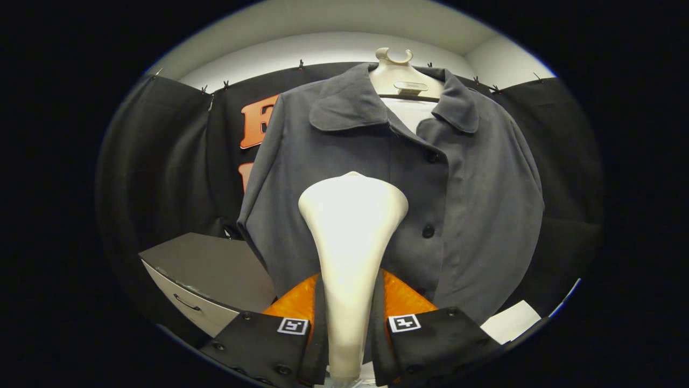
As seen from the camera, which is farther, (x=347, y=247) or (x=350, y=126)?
(x=350, y=126)

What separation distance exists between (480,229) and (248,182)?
0.950ft

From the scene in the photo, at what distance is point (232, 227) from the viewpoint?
0.950 m

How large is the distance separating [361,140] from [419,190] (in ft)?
0.286

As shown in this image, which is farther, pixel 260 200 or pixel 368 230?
pixel 260 200

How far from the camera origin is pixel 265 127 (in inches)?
33.38

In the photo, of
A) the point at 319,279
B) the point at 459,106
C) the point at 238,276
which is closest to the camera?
the point at 319,279

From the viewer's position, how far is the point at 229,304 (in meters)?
0.215

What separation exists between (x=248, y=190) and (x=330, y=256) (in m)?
0.120

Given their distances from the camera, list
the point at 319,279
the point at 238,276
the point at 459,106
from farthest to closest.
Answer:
the point at 238,276
the point at 459,106
the point at 319,279

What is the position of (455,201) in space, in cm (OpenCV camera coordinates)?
(12.5, 0.0, 18.0)

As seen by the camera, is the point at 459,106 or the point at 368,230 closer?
the point at 368,230

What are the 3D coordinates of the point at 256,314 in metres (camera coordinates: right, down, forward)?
(-0.046, 0.065, 0.061)

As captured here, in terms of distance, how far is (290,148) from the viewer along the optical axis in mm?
194

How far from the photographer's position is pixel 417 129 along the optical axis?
17.6 cm

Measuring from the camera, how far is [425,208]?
0.180m

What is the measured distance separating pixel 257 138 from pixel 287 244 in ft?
3.071

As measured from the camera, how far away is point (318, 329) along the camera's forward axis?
0.063 m

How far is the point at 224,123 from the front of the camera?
0.833m

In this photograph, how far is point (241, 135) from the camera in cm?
85.6

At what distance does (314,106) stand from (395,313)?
243 mm

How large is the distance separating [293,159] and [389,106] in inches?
5.45

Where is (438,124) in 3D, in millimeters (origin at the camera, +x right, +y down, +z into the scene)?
(108, -105, 172)
